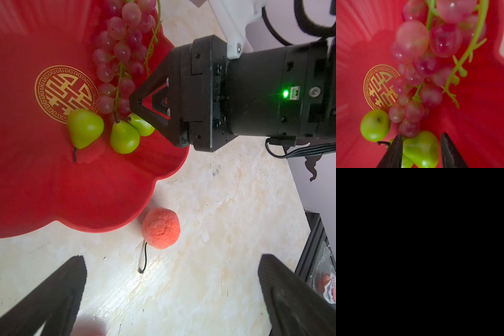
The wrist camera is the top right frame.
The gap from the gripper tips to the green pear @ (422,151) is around 11 mm.
